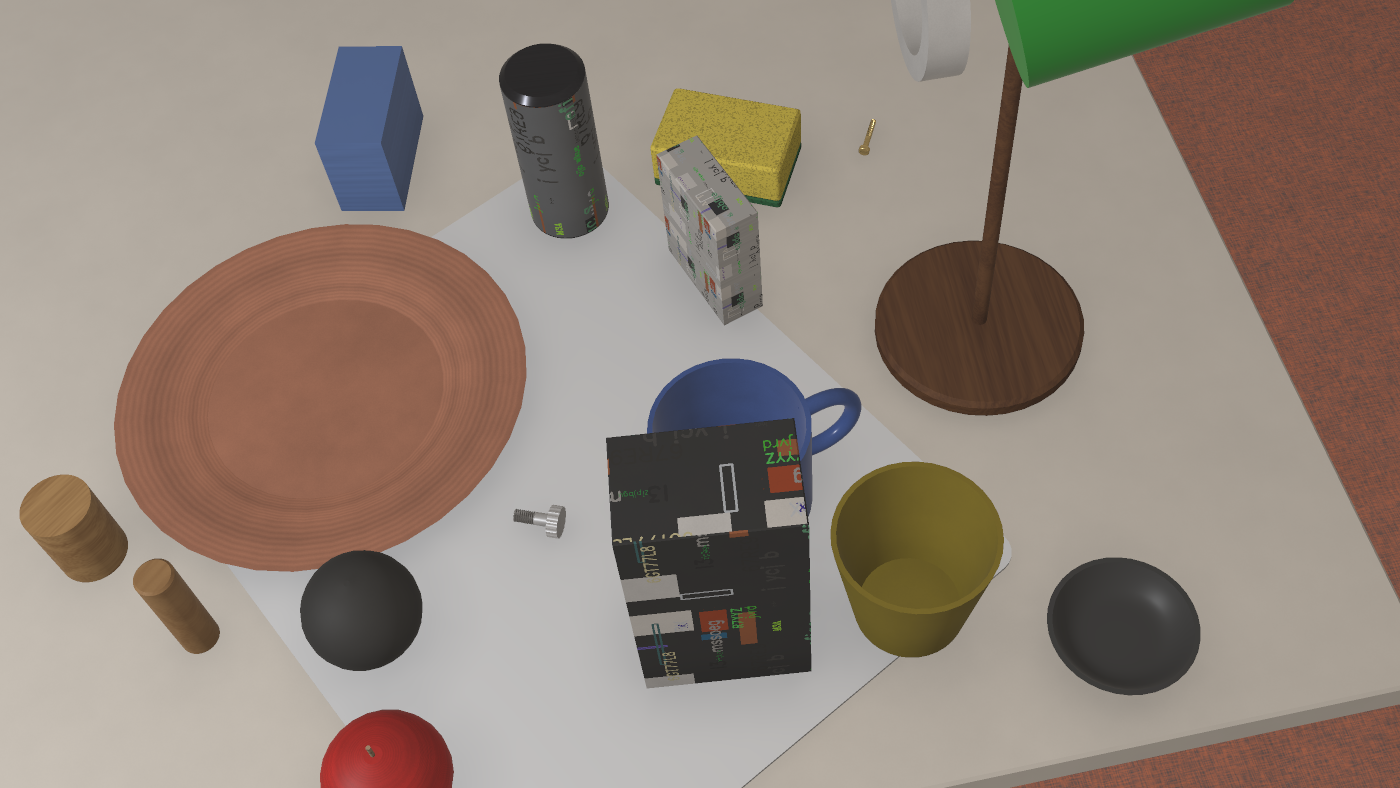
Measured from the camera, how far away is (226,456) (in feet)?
3.176

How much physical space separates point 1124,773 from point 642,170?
92.4cm

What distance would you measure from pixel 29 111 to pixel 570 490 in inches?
21.11

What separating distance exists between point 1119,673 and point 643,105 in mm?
518

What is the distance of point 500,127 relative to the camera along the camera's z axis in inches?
43.81

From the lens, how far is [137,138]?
3.708 feet

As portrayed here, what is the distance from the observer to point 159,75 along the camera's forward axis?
3.819ft

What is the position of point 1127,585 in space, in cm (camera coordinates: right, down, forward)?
(24.0, 10.7, 87.9)

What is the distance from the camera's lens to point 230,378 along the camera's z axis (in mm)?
1000

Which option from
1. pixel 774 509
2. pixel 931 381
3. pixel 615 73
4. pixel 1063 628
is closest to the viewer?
pixel 774 509

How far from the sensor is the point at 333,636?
84.1 cm

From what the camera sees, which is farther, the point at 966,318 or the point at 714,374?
the point at 966,318

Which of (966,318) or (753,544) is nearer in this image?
(753,544)

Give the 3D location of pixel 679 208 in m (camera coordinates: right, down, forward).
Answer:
(-0.013, -0.115, 0.969)

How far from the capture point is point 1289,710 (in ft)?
2.763

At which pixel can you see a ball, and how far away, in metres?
(361, 610), 0.839 metres

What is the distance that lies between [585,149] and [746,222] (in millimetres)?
125

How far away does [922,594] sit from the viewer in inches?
34.89
